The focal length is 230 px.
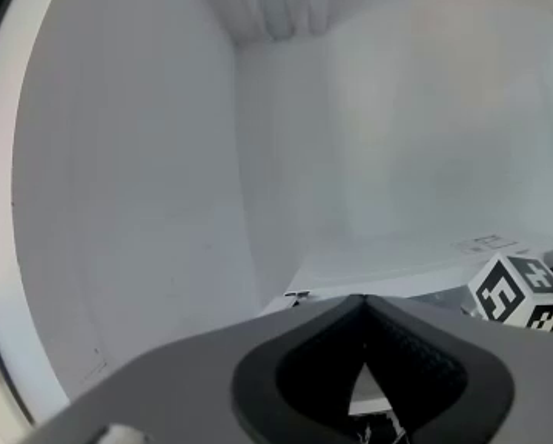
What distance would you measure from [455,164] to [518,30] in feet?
3.95

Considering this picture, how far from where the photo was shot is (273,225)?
3.955 feet

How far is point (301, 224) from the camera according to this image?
1172mm

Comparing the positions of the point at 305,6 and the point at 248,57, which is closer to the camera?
the point at 305,6

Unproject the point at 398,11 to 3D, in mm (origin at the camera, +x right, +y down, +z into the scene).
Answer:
(614, -1230, 884)

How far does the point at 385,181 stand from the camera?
40.98 inches

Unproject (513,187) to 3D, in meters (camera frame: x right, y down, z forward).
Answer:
(1.304, -0.149, 0.846)

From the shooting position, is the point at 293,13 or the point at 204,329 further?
the point at 293,13

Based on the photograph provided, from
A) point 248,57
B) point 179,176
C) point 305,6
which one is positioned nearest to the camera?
point 179,176

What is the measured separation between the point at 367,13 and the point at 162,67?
1.15 metres

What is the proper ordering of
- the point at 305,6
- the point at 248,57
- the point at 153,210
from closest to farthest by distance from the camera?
the point at 153,210
the point at 305,6
the point at 248,57

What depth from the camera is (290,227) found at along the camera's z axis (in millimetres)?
1186

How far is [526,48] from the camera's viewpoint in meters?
0.66

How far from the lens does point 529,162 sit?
0.79m

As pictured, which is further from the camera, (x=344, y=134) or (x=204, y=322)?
(x=344, y=134)

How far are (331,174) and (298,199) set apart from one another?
0.684ft

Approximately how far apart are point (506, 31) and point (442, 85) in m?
0.76

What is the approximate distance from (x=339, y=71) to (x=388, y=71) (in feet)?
0.89

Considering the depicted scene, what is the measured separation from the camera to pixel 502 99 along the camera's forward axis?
30.97 inches

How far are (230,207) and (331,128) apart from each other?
615mm

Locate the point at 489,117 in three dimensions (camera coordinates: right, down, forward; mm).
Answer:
(1144, -563, 834)

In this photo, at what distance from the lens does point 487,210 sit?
2.988ft

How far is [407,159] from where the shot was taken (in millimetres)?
997
